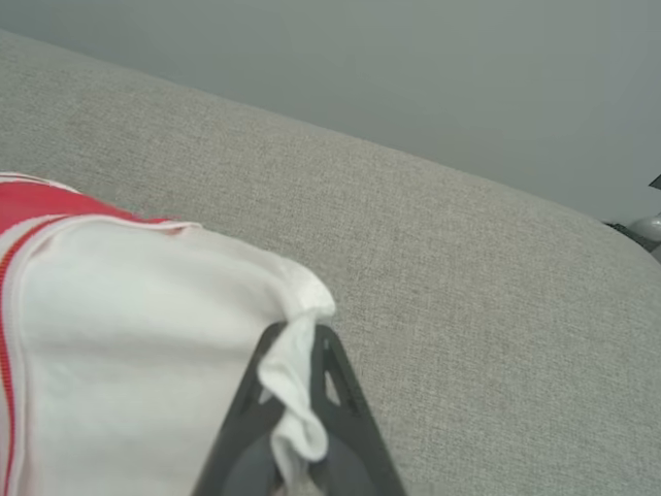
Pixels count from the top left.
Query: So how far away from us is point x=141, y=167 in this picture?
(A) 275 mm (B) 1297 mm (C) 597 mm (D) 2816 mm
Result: A
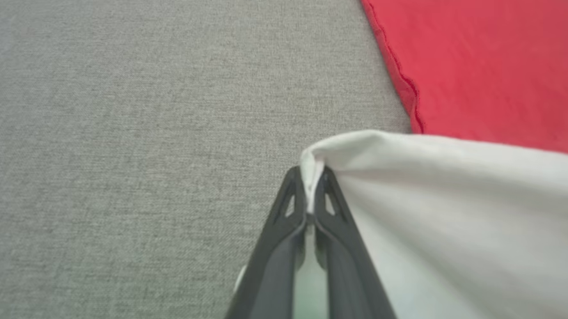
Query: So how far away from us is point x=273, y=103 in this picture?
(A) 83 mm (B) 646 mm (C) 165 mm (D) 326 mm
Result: C
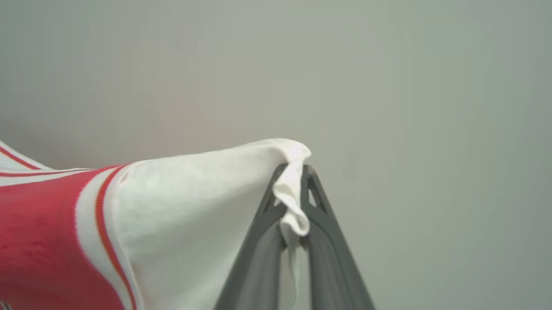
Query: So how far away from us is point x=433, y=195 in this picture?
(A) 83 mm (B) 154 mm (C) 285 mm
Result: C
